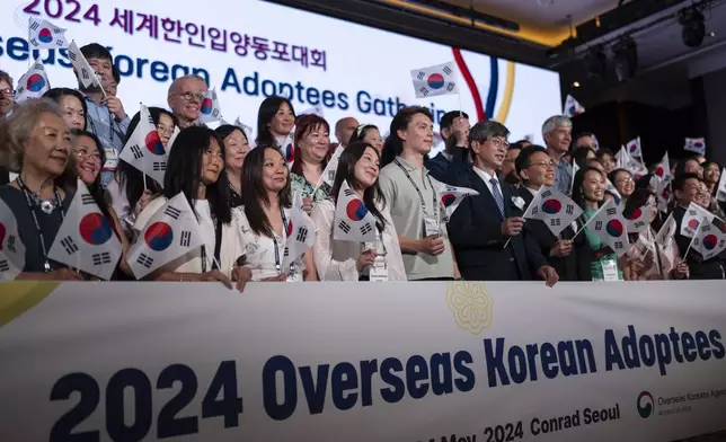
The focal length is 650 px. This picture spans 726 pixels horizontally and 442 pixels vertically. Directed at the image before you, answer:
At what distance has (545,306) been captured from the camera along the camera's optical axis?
2.79 meters

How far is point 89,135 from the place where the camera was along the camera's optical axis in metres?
3.00

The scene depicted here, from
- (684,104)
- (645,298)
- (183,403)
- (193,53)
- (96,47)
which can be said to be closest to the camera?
(183,403)

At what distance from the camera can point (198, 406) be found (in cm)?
189

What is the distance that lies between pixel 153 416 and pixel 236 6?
465cm

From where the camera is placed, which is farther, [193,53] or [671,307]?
[193,53]

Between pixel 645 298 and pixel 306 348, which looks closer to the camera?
pixel 306 348

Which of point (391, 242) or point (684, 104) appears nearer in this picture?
point (391, 242)

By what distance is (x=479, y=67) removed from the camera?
25.0 ft

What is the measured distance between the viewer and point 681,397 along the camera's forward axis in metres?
3.09

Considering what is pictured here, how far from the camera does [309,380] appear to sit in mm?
2107

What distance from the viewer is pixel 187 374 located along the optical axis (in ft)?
6.21

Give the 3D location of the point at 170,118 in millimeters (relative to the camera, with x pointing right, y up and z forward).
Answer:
(-1060, 563, 3592)

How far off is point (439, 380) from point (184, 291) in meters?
0.99

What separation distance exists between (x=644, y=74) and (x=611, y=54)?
174 cm

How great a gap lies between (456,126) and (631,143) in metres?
3.84

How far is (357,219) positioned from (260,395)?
905 mm

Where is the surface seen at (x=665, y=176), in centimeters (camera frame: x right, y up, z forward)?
(280, 41, 603)

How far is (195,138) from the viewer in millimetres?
2658

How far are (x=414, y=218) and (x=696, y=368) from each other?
157cm

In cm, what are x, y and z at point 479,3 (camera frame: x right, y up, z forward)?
(151, 282, 845)

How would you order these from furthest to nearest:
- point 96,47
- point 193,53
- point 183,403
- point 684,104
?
point 684,104 → point 193,53 → point 96,47 → point 183,403

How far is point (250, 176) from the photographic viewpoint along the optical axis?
2.93 metres
